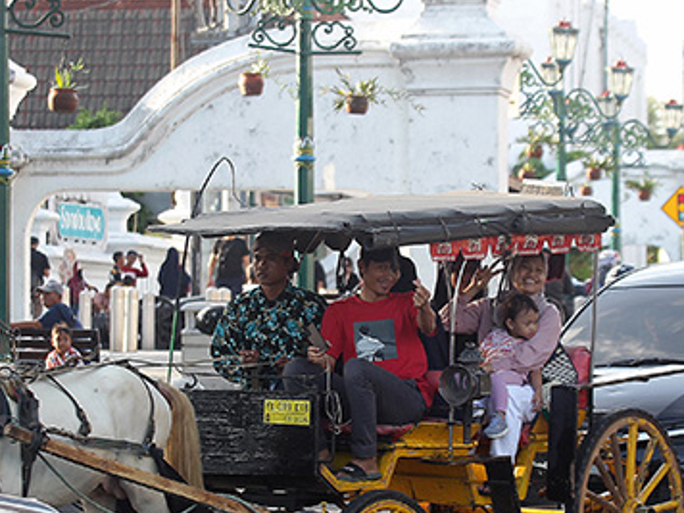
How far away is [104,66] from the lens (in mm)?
51221

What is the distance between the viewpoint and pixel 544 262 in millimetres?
10729

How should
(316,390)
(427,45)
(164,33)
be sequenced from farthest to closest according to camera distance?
(164,33) > (427,45) > (316,390)

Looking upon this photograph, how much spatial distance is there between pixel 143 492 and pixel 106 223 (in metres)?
28.1

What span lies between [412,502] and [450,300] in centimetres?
167

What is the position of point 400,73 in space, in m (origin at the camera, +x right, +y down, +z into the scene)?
(0.71, -2.21, 23.05)

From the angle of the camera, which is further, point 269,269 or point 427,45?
point 427,45

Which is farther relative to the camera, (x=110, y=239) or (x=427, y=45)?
(x=110, y=239)

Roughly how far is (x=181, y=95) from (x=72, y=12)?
97.4 ft

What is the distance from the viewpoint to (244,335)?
9984 millimetres

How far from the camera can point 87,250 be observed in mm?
37123

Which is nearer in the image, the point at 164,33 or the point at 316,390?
the point at 316,390

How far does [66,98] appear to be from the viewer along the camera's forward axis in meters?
23.8

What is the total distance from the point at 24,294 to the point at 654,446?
13646mm

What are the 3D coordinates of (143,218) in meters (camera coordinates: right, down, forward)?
(-4.65, -0.90, 44.54)

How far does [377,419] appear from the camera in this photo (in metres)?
9.59

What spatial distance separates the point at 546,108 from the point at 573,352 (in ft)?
85.2

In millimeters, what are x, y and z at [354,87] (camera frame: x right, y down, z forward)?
(152, -2046, 23013)

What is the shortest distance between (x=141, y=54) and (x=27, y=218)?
28.1 m

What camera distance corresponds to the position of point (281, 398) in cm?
930

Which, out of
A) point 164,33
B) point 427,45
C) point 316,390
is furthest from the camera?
point 164,33

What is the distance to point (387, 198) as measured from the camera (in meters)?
10.3

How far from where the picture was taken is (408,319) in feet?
32.8
